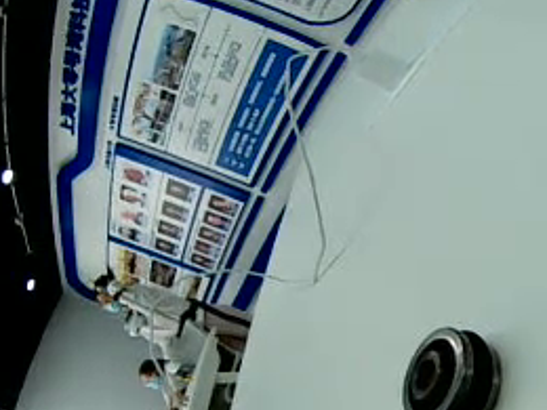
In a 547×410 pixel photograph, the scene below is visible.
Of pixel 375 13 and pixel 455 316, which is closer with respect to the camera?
pixel 455 316

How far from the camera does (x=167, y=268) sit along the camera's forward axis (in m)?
3.81

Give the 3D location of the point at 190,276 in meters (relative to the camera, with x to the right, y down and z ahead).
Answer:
(-0.733, 0.587, 3.839)

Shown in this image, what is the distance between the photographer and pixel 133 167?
3100mm

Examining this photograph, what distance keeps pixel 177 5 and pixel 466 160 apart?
2362 millimetres

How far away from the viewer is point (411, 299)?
24.5 cm

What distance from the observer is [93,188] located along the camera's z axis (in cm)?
330.4

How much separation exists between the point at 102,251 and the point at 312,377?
3787 millimetres

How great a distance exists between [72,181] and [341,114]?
9.706 feet

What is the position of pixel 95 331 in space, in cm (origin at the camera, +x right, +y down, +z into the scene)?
(-184.1, 111.8, 414.8)

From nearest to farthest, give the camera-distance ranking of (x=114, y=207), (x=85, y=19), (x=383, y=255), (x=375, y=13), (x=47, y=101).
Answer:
1. (x=383, y=255)
2. (x=375, y=13)
3. (x=85, y=19)
4. (x=47, y=101)
5. (x=114, y=207)

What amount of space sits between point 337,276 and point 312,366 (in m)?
0.09

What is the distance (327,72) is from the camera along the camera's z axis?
2375 mm

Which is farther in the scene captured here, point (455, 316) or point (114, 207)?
point (114, 207)

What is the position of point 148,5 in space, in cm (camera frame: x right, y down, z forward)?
(-74.4, -114.6, 226.6)

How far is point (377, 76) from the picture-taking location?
0.51 metres

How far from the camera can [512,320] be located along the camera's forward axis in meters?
0.15

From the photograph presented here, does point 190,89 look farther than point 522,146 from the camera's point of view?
Yes

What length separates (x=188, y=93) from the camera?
262.8 centimetres

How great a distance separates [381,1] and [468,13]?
72.29 inches

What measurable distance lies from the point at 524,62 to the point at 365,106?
45.0 centimetres

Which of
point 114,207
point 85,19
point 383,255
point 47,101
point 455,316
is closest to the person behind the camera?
point 455,316

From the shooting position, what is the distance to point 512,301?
0.15 m
